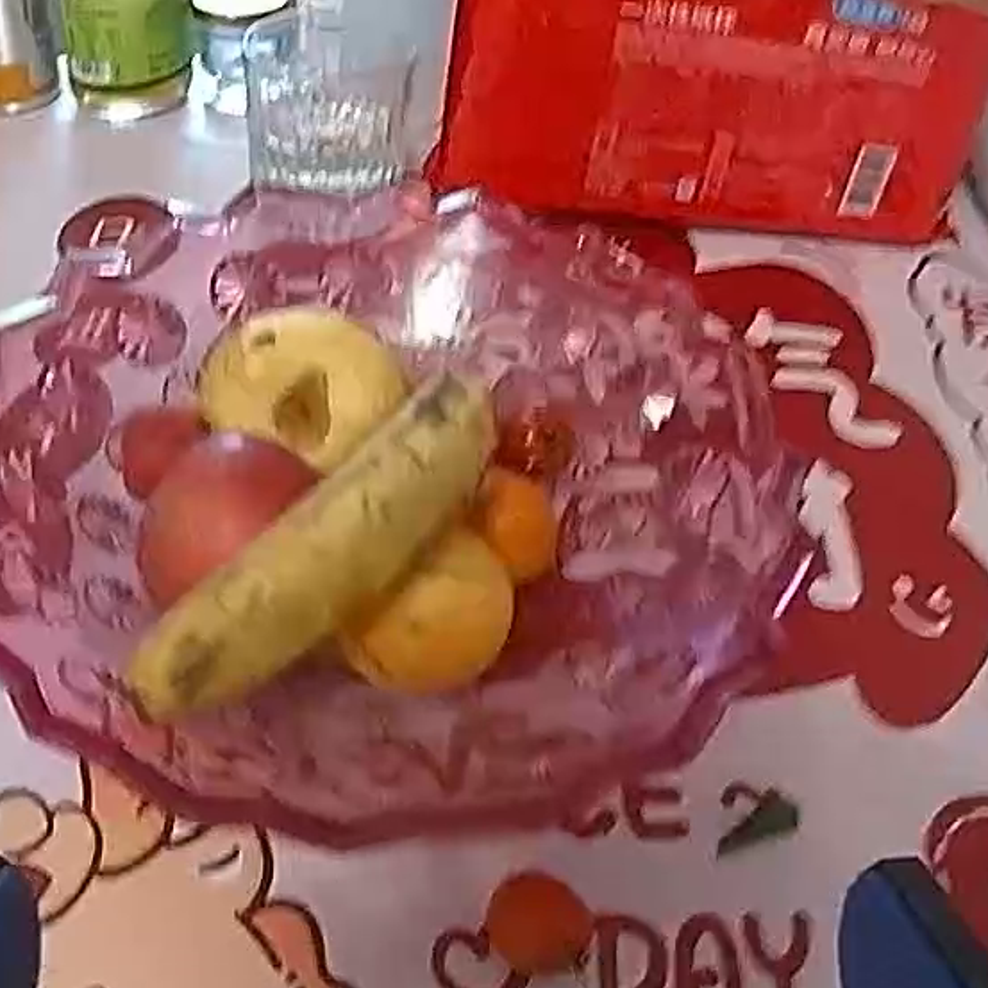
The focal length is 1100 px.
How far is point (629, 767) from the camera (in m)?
0.268
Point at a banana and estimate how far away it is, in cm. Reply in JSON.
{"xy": [327, 561], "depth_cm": 28.1}
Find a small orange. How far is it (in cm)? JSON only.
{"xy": [536, 924], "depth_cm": 29.2}
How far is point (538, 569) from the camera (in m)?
0.364
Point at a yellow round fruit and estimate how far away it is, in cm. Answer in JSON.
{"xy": [436, 633], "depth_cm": 31.9}
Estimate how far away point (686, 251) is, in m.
0.528
